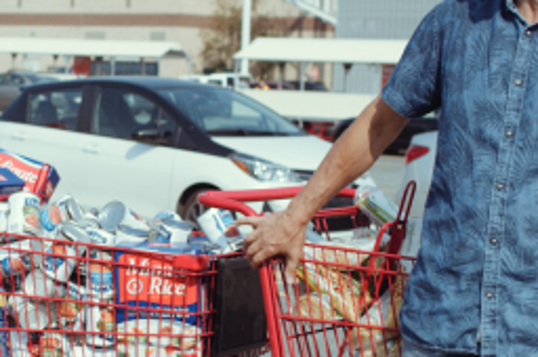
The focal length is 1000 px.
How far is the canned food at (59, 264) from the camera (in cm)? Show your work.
Opposite edges: (59, 242), (59, 282)
Real size ≈ 11.7 cm
Apparent size = 282 - 242 = 40 px
Depth = focal length · real size / apparent size = 1000 · 11.7 / 40 = 292.5 cm
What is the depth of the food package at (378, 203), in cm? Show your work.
Opposite edges: (358, 187), (392, 221)
Real size ≈ 14.0 cm
Apparent size = √((392 - 358)² + (221 - 187)²) = 48 px
Depth = focal length · real size / apparent size = 1000 · 14.0 / 48 = 291.7 cm
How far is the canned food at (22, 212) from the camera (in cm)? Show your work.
Opposite edges: (24, 191), (24, 233)
Real size ≈ 13.2 cm
Apparent size = 233 - 191 = 42 px
Depth = focal length · real size / apparent size = 1000 · 13.2 / 42 = 314.3 cm
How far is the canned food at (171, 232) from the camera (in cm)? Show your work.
Opposite edges: (150, 227), (191, 233)
Real size ≈ 13.1 cm
Apparent size = √((191 - 150)² + (233 - 227)²) = 41 px
Depth = focal length · real size / apparent size = 1000 · 13.1 / 41 = 319.5 cm
